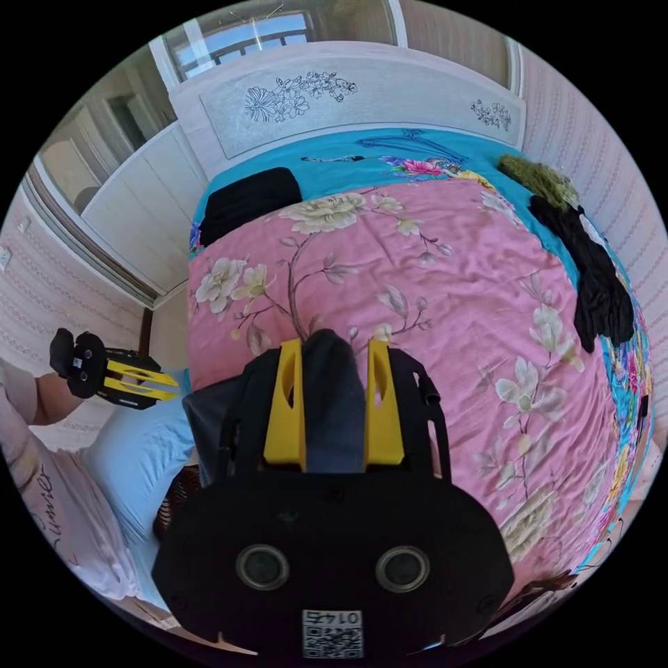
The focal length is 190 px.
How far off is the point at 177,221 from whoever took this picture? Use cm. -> 71.8 cm.
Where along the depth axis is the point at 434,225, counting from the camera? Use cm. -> About 29.9 cm.
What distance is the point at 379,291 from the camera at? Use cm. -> Approximately 26.5 cm.
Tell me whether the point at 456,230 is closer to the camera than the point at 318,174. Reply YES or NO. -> YES.
